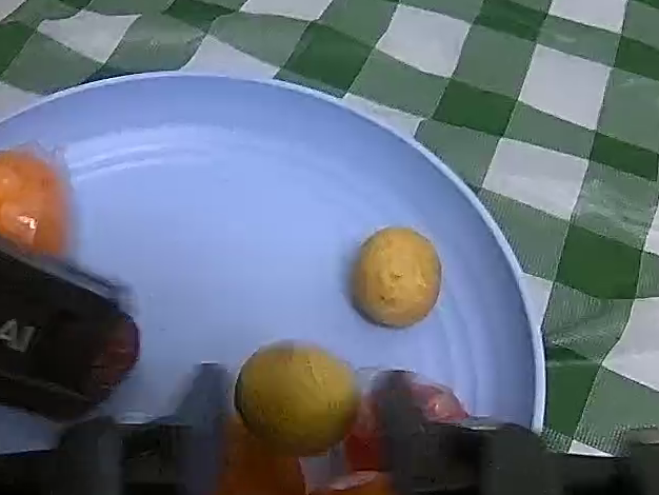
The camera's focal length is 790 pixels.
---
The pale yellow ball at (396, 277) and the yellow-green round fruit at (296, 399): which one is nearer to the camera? The yellow-green round fruit.
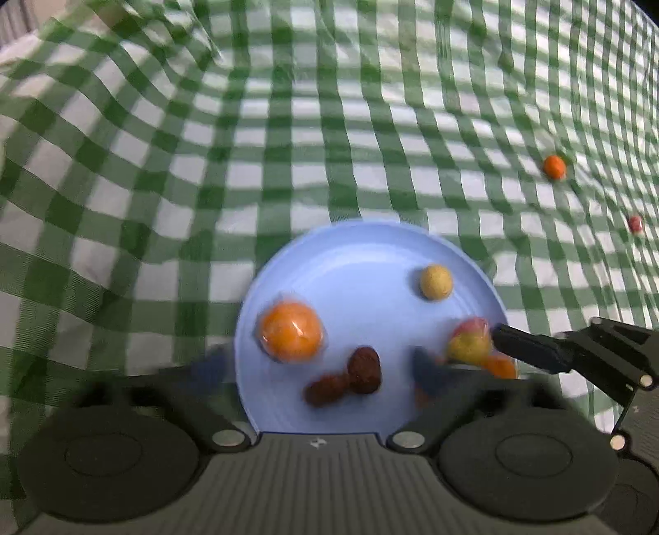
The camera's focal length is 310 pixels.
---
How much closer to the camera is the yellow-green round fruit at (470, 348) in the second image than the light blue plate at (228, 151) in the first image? 6.8 cm.
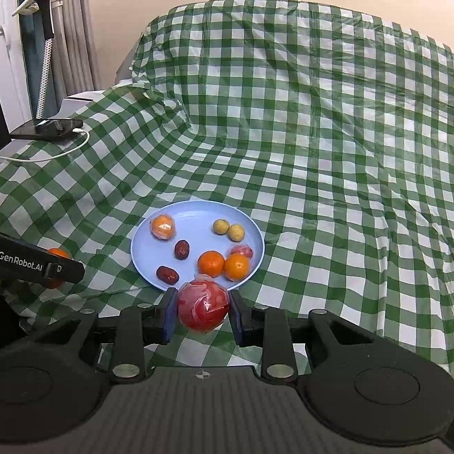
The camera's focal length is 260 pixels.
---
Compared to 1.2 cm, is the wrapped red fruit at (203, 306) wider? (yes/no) Yes.
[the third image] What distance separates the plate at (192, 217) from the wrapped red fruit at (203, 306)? About 32.7 cm.
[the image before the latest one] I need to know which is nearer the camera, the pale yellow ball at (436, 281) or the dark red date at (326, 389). The dark red date.
